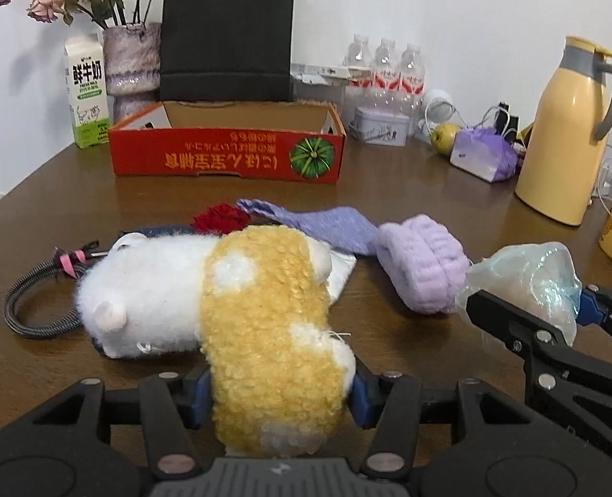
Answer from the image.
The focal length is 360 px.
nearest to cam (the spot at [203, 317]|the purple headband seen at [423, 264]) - the spot at [203, 317]
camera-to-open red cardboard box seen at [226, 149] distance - 449 mm
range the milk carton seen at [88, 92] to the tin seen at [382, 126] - 585 mm
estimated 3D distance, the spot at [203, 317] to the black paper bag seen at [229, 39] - 628 mm
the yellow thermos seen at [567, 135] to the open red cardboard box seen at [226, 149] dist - 514 mm
